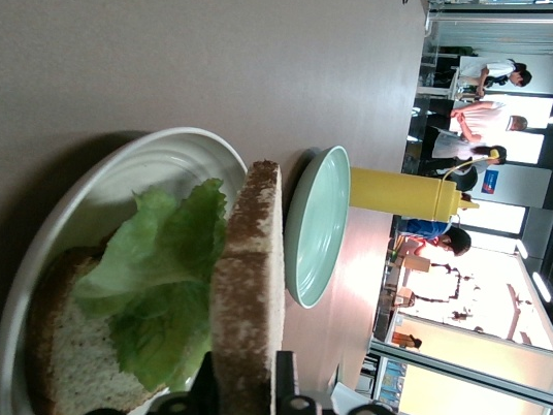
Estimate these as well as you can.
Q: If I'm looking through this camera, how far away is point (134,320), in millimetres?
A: 196 mm from the camera.
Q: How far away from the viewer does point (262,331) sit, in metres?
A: The camera is 0.125 m from point (262,331).
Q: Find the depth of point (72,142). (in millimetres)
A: The camera is 178 mm from point (72,142).
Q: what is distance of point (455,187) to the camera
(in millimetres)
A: Roughly 588 mm from the viewpoint.
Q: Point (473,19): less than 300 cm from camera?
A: Yes.
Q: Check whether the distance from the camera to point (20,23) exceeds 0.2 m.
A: No.
